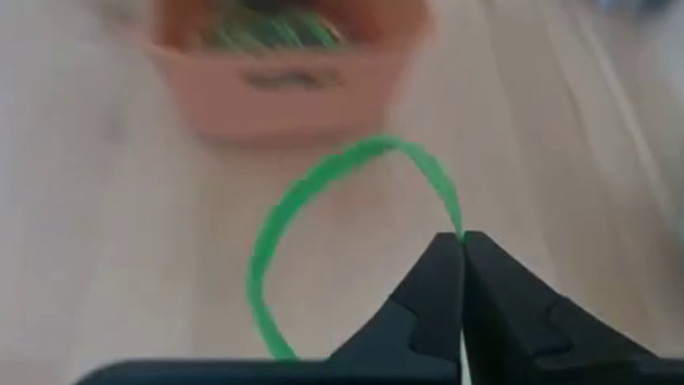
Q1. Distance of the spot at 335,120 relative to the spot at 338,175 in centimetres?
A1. 3.1 cm

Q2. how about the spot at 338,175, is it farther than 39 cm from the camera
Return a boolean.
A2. false

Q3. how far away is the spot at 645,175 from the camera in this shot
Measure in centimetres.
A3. Maybe 31.3 cm.

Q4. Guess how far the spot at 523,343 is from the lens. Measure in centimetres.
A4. Estimated at 6.2 cm.

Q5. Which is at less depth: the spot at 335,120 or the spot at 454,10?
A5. That would be the spot at 335,120.

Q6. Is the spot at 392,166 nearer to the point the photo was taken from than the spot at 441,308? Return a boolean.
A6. false

